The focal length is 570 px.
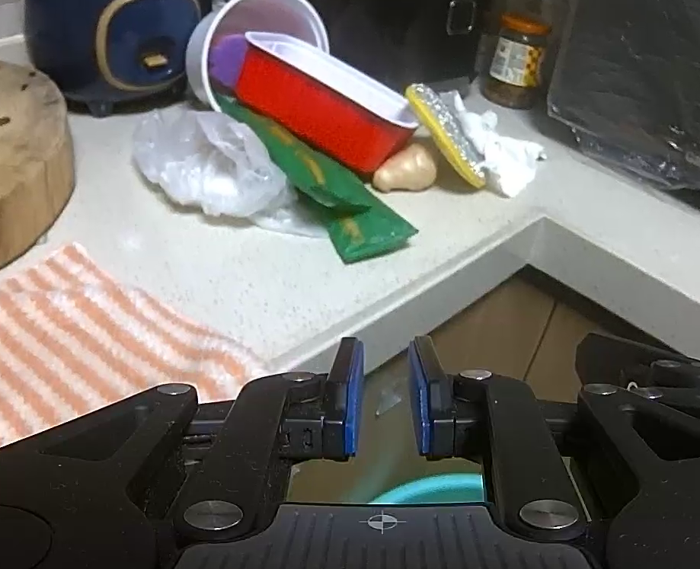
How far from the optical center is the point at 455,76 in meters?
0.610

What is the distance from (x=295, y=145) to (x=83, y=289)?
0.188 metres

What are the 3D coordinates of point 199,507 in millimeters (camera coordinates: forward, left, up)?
(65, 19, -28)

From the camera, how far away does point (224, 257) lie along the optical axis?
37.3 cm

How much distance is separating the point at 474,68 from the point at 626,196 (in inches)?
9.90

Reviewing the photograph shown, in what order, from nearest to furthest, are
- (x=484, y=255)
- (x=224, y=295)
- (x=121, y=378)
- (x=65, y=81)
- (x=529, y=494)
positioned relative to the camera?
(x=529, y=494)
(x=121, y=378)
(x=224, y=295)
(x=484, y=255)
(x=65, y=81)

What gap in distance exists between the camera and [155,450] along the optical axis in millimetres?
77

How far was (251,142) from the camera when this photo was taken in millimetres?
366

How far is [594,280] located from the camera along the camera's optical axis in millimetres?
444

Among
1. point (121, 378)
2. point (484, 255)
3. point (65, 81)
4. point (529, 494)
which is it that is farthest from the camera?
point (65, 81)

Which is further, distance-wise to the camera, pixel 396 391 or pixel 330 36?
pixel 330 36

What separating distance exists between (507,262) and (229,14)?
0.332 meters

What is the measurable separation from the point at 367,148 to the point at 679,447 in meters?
0.395

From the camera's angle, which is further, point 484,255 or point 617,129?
point 617,129

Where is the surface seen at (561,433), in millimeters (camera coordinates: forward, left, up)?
(91, -36, -27)

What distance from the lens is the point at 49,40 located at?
0.464 meters

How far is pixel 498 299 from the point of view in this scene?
51.2 cm

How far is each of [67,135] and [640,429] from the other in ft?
1.455

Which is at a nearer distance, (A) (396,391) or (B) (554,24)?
(A) (396,391)

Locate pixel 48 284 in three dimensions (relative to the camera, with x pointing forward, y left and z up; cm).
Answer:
(31.9, 19.1, -0.6)

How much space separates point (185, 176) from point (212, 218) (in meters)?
0.040

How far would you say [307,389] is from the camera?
10.4cm

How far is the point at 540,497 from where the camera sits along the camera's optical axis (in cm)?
6.4
